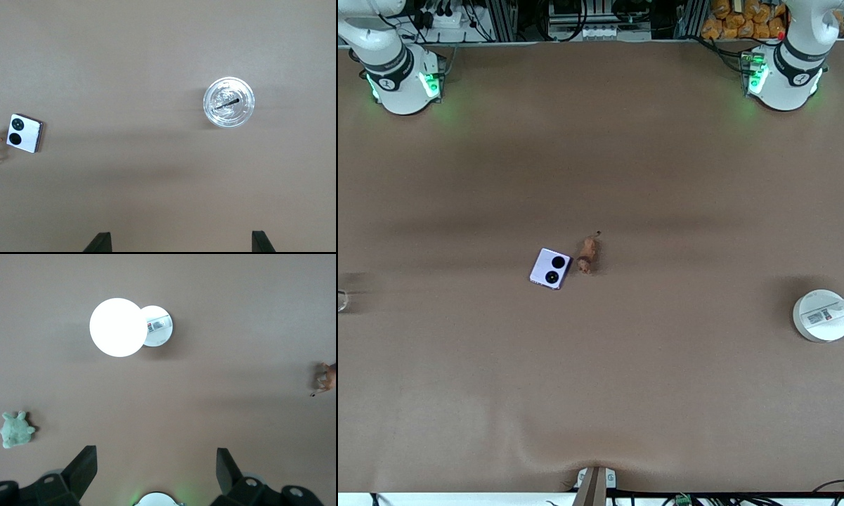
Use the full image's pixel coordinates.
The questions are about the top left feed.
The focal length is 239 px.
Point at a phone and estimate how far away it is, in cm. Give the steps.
Pixel: (25, 132)
Edges: (9, 129), (40, 137)
Size in pixels = sqrt((40 - 9)**2 + (137 - 129)**2) = 32 px
Physical size ~ 8.0 cm
Distance from the camera = focal length * physical size / size in pixels = 239 * 8.0 / 32 = 59.8 cm
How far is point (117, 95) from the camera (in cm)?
59.8
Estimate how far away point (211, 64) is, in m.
0.576
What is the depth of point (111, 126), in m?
0.613
